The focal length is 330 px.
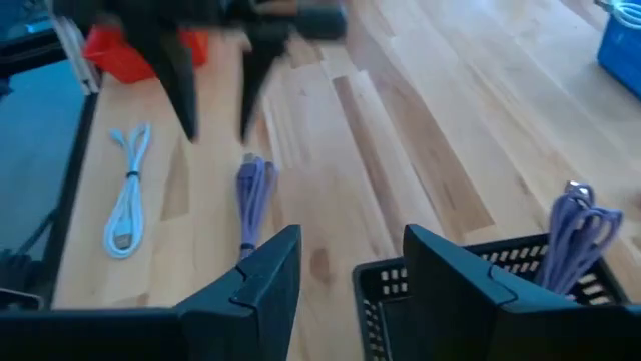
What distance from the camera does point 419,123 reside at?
346 mm

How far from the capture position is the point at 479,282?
6.6 centimetres

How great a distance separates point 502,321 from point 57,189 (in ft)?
1.538

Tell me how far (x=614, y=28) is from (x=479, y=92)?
131 mm

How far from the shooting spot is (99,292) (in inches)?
11.77

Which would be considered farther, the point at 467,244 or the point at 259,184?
the point at 259,184

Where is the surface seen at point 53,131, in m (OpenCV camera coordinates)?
(-0.368, -0.066, 0.431)

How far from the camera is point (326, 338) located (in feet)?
0.825

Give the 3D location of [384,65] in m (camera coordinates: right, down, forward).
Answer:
(0.071, -0.142, 0.400)

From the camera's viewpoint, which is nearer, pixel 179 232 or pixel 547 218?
pixel 547 218

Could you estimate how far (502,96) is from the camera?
34.8cm

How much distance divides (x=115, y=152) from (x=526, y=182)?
0.451 meters

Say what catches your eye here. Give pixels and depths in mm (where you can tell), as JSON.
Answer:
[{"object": "black basket", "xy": [396, 319], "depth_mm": 248}, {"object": "purple USB cable", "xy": [253, 191]}]

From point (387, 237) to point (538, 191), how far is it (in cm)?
14.2

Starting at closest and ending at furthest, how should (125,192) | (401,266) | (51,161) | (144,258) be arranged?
(401,266) → (144,258) → (125,192) → (51,161)

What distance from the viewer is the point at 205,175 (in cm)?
35.2

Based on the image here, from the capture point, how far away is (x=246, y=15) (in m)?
0.209

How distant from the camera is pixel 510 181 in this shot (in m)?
0.296
